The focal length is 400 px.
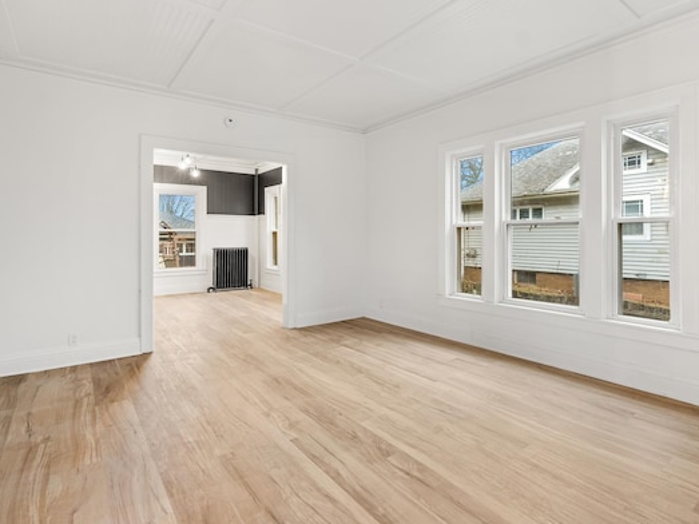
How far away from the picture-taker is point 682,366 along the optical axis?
8.85ft

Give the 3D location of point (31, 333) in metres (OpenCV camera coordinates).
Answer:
(-2.76, 0.63, 3.63)

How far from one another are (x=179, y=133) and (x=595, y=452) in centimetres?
449

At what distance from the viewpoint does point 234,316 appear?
601 centimetres

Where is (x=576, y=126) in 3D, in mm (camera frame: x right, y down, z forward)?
(1931, -1148, 3310)

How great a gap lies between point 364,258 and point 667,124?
3715 mm

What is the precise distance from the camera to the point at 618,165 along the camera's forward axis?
313 centimetres

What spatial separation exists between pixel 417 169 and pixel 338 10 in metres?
2.43

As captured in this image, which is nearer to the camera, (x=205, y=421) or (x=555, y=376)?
(x=205, y=421)

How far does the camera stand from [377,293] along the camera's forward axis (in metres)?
5.56

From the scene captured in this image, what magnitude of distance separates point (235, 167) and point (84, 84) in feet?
16.1

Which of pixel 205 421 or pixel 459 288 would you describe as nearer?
pixel 205 421

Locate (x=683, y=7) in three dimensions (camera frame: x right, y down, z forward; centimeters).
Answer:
(219, -167, 253)

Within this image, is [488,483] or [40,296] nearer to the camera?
[488,483]

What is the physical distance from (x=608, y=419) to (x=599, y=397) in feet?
1.16

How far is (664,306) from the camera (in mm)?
2868

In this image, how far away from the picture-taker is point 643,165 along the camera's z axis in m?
2.98

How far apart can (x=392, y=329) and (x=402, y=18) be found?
3382mm

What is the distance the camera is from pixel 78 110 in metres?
3.78

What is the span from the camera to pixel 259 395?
2997 mm

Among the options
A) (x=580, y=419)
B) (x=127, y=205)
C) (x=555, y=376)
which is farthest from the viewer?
(x=127, y=205)

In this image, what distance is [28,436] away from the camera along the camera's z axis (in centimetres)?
244

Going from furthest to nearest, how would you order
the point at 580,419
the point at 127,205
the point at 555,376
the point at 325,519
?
1. the point at 127,205
2. the point at 555,376
3. the point at 580,419
4. the point at 325,519
